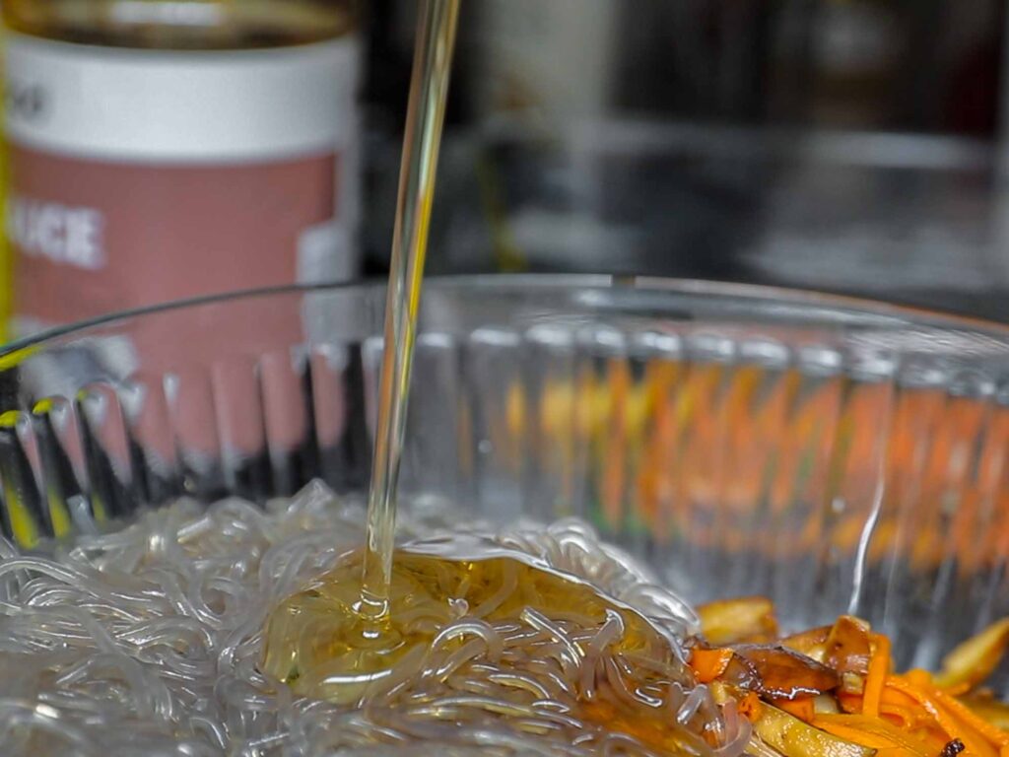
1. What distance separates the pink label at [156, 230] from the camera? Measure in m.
0.499
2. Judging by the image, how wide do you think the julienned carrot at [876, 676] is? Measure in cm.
0.3
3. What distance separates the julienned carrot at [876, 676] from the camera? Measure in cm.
38.4
